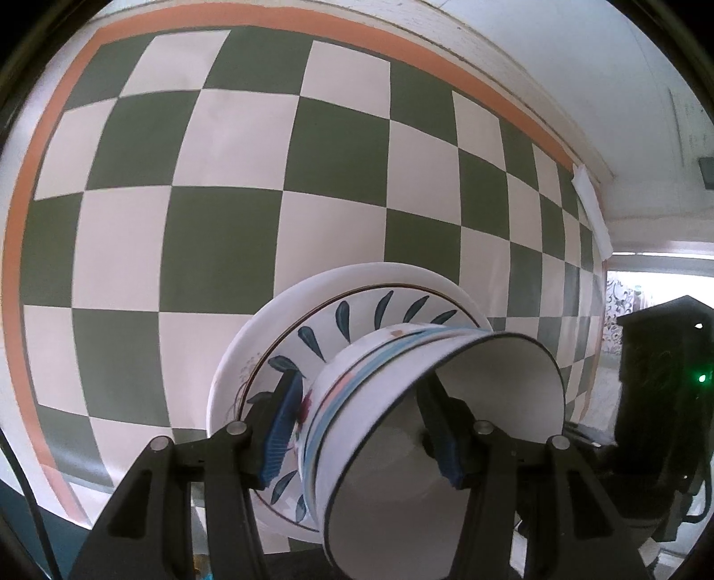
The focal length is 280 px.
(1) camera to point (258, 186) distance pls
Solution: 15.2 centimeters
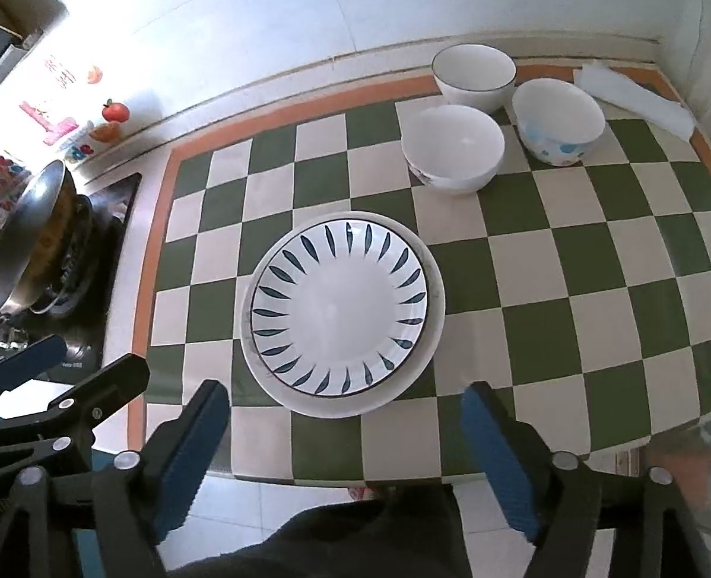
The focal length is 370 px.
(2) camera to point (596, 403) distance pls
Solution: 28.6 centimeters
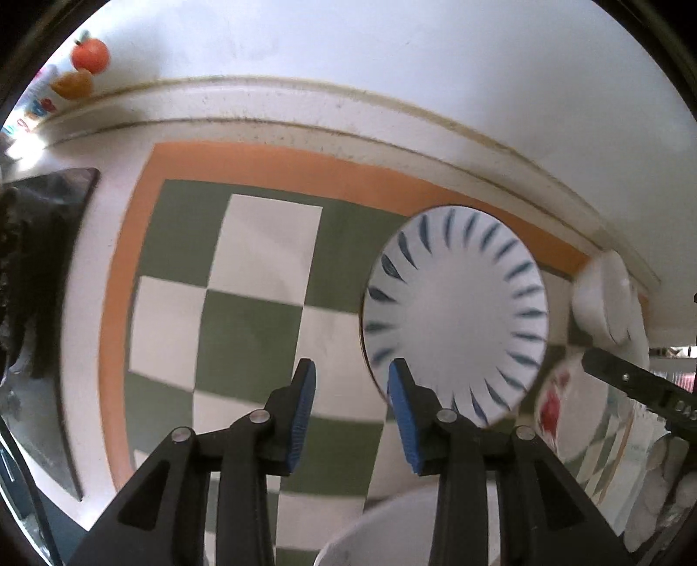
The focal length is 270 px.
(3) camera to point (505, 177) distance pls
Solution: 22.4 centimeters
